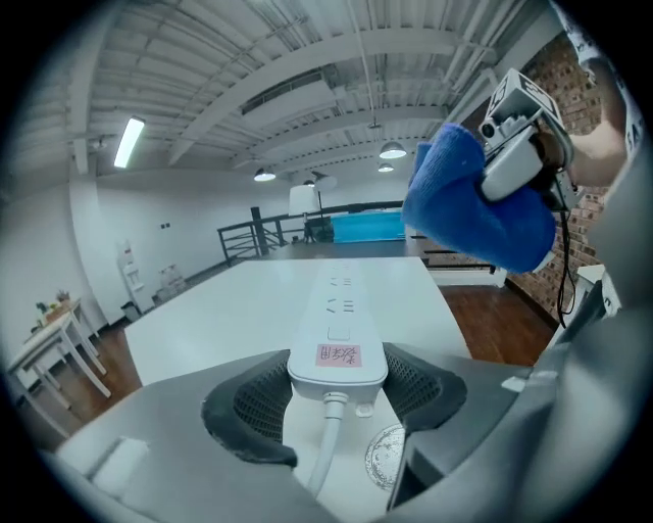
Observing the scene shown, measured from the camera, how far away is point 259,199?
4.781 meters

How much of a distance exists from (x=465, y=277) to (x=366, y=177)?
4.370 metres

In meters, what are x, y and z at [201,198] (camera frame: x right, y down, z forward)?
(-3.306, -1.652, 3.108)

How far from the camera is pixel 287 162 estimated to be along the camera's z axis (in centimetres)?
453.0

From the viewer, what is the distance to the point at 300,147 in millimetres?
3730

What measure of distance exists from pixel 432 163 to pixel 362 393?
153 millimetres

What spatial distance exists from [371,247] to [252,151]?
4561 millimetres

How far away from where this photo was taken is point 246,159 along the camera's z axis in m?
3.471

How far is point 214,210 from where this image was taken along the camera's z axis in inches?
137.16

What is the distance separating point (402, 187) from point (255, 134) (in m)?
4.424

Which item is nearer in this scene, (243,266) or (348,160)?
(243,266)

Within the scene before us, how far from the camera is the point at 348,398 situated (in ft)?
0.243

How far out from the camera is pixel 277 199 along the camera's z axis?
17.415ft

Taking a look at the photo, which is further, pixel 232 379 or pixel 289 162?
pixel 289 162

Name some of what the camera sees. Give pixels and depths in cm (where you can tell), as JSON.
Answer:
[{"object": "white cord", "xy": [324, 439]}, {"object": "pink label", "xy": [338, 355], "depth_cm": 8.8}, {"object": "power strip", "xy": [337, 317]}]

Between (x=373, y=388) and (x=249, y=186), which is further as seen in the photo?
(x=249, y=186)

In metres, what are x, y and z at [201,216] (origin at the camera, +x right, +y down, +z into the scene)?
(-3.283, -1.195, 3.170)

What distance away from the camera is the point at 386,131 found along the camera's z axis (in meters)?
3.098
